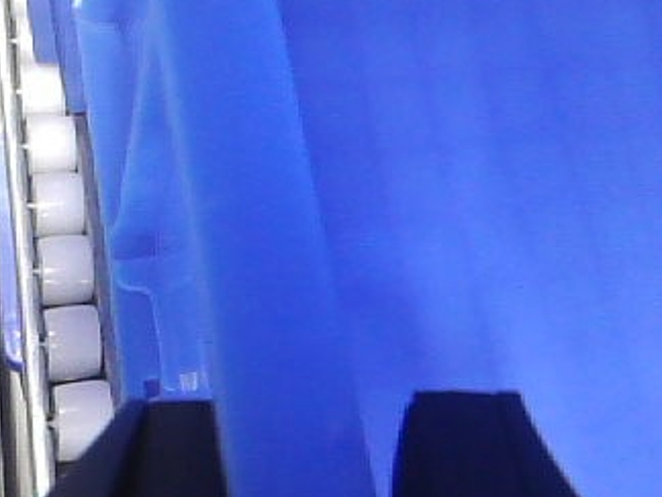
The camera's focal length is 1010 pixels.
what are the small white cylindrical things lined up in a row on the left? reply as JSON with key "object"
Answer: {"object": "rollers"}
How far apart, point to point, are point (571,495) and the blue bin at (593,133)?
Answer: approx. 235 mm
distance from camera to point (579,330)?
Answer: approx. 287 mm
Which is closest to the camera between the blue bin at (593,133) and point (456,422)?
Answer: point (456,422)
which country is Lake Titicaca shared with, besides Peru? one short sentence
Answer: Peru shares Lake Titicaca with Bolivia.
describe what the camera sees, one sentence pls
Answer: A close-up of a large blue plastic surface with a raised rim, a row of white rollers in a metal rail on the left, and two dark gripper fingers at the bottom.
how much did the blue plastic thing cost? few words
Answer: Can't tell from a photo.
depth from camera for point (571,495)
Answer: approx. 93 mm
